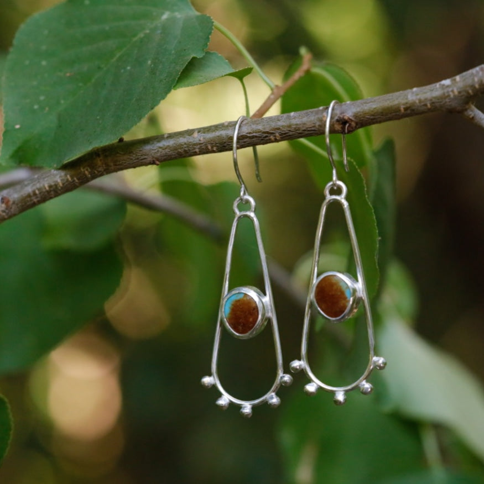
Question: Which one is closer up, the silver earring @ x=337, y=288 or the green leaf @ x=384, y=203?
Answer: the silver earring

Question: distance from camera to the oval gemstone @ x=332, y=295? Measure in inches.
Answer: about 6.8 in

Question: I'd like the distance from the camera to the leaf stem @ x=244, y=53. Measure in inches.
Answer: about 7.8 in

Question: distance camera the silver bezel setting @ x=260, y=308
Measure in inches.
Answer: about 6.9 in

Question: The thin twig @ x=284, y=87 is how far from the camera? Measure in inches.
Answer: about 7.8 in

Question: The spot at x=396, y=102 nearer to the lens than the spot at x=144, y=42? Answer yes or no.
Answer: yes

